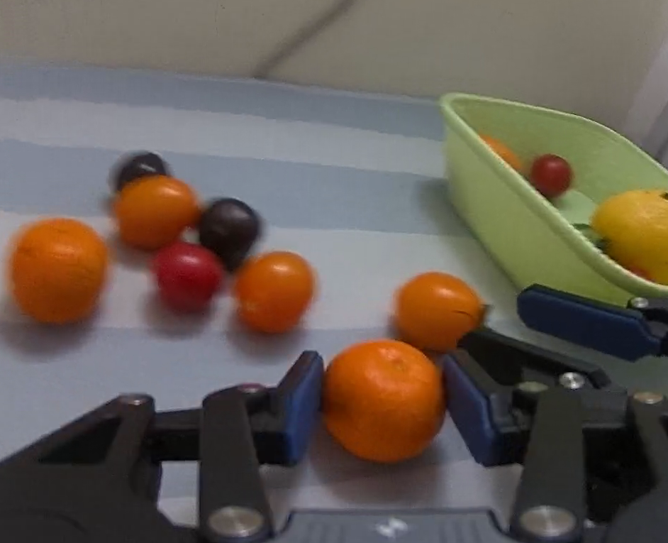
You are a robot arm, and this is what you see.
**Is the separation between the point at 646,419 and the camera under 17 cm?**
yes

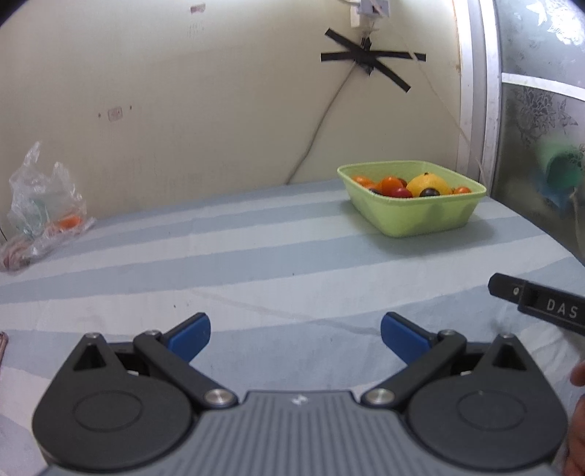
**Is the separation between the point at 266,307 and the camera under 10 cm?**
no

